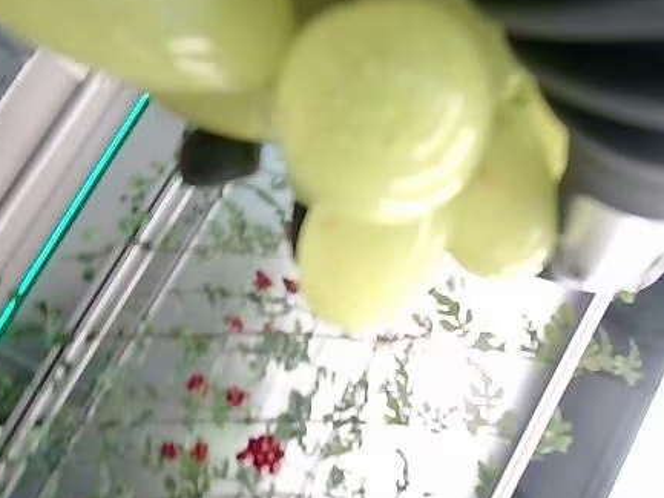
measured depth of point (190,175)	12.4 centimeters
distance to point (563,265) minus distance to point (627,157)	3.2 centimeters
point (341,163) observed depth	6.8 centimeters
